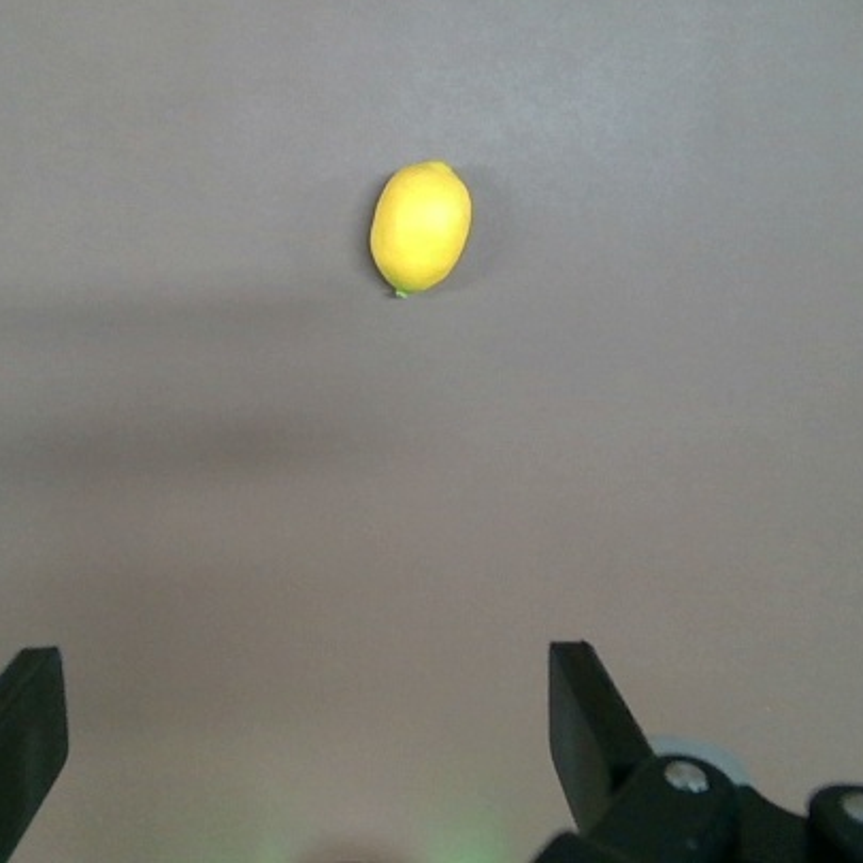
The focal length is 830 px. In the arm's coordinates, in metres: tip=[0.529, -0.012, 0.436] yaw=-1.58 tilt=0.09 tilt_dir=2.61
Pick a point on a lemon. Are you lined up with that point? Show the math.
Lemon: pixel (422, 222)
Where the gripper would land: (368, 322)
Offset right in the picture: about 0.037 m
Offset up in the picture: about 0.072 m
Picture right, in the arm's axes = (cos(yaw), sin(yaw)) = (cos(-1.58), sin(-1.58)) = (-0.009, -1.000)
Picture up, in the arm's axes = (-sin(yaw), cos(yaw)) = (1.000, -0.009)
Move = offset right * picture right + offset up * picture up = 0.037 * (-0.009, -1.000) + 0.072 * (1.000, -0.009) = (0.072, -0.038) m
Target = tip + move = (0.529, -0.012) + (0.072, -0.038) = (0.601, -0.050) m
Length of the move = sqrt(0.072^2 + (-0.038)^2) = 0.081 m
Lined up (within 0.02 m)? 0.081 >= 0.02, so no
